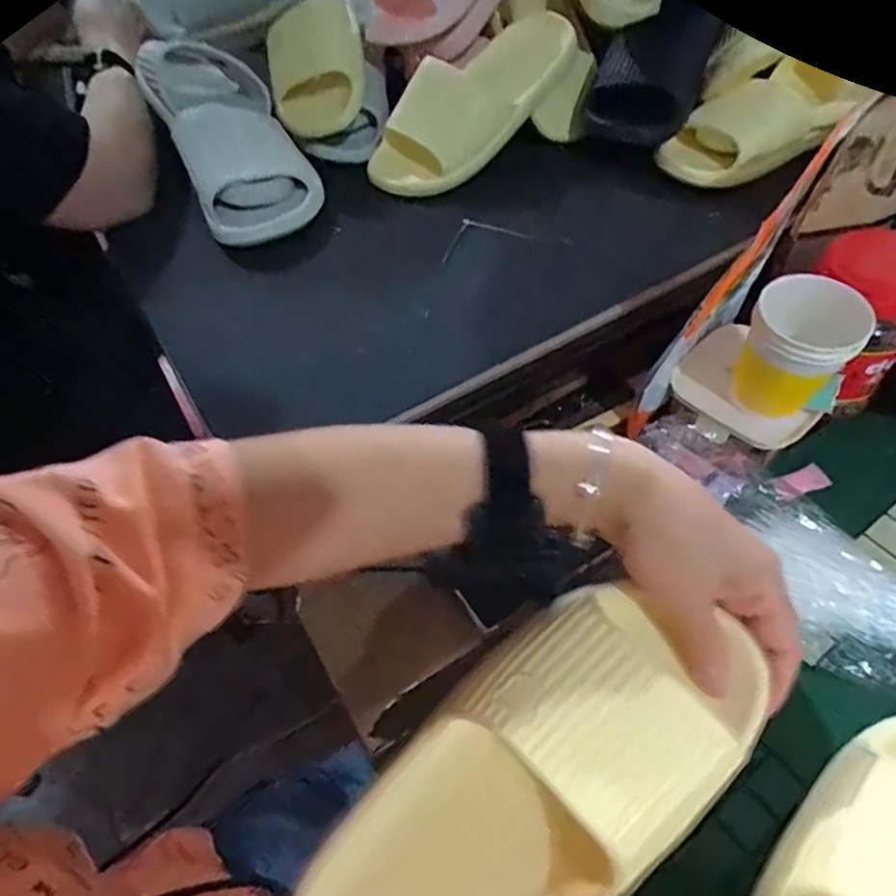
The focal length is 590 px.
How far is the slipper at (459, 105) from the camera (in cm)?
59.7
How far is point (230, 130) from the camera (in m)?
0.543
